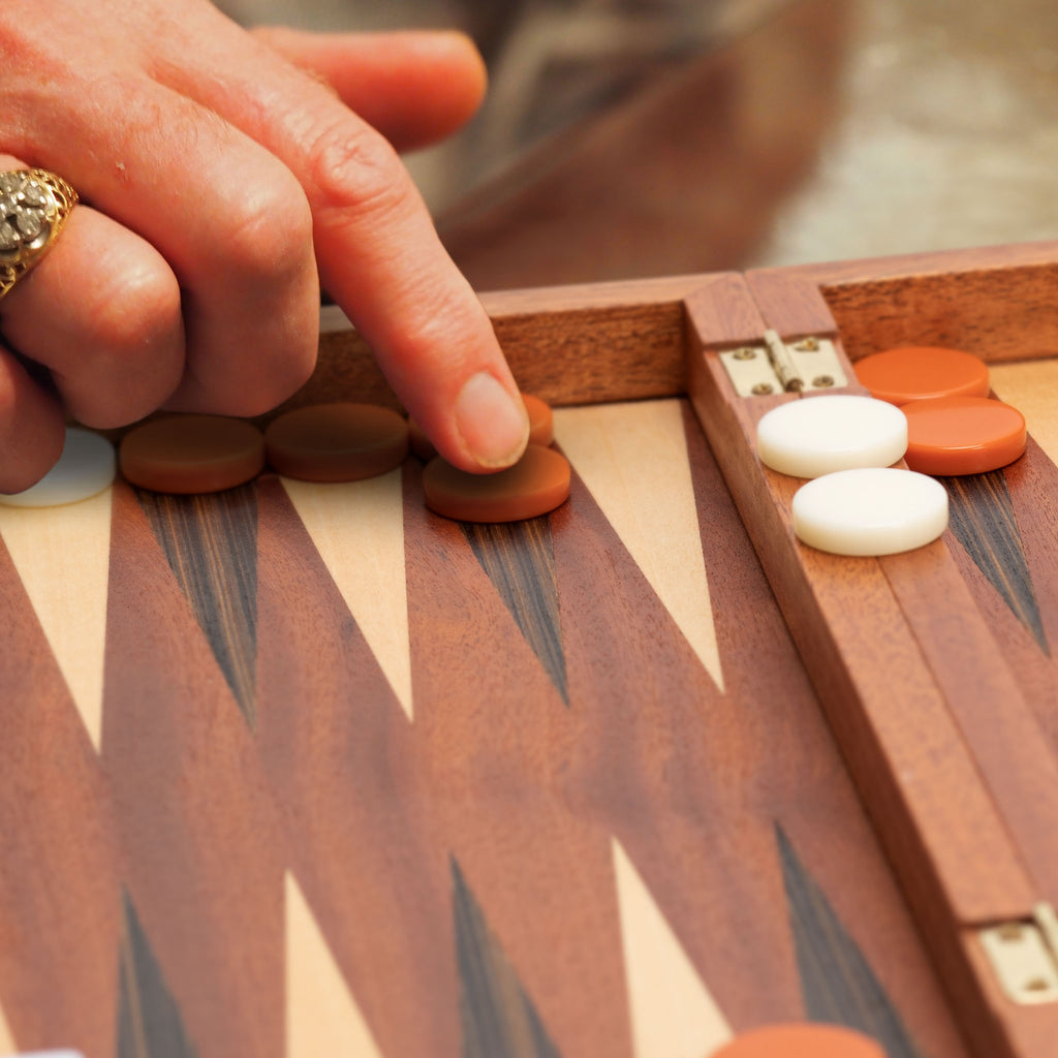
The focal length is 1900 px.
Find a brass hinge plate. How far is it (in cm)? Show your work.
Pixel: (783, 366)
Edges: (723, 367), (840, 364)
Size in pixels = √((840 − 723)² + (367 − 364)²) = 117 px
Physical size ≈ 2.7 cm
Distance from the camera = focal length × physical size / size in pixels = 1900 × 2.7 / 117 = 43.8 cm
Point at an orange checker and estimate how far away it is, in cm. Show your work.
Pixel: (191, 454)
Edges: (119, 457), (263, 449)
Size in pixels = √((263 − 119)² + (457 − 449)²) = 144 px
Physical size ≈ 3.4 cm
Distance from the camera = focal length × physical size / size in pixels = 1900 × 3.4 / 144 = 44.9 cm
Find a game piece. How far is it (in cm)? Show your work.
Pixel: (870, 511)
Edges: (794, 516), (946, 508)
Size in pixels = √((946 − 794)² + (516 − 508)²) = 152 px
Physical size ≈ 3.1 cm
Distance from the camera = focal length × physical size / size in pixels = 1900 × 3.1 / 152 = 38.8 cm
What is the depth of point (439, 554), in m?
0.42
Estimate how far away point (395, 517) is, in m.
0.43
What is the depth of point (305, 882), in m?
0.34
